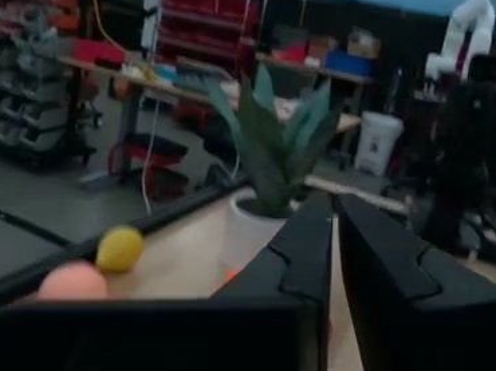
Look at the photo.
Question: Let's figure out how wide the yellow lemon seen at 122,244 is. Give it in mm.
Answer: ~44 mm.

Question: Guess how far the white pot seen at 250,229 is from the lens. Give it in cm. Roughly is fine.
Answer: ~50 cm.

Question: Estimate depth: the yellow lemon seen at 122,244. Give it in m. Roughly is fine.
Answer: ~0.46 m.

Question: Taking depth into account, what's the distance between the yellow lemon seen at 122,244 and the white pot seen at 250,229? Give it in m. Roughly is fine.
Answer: ~0.14 m.

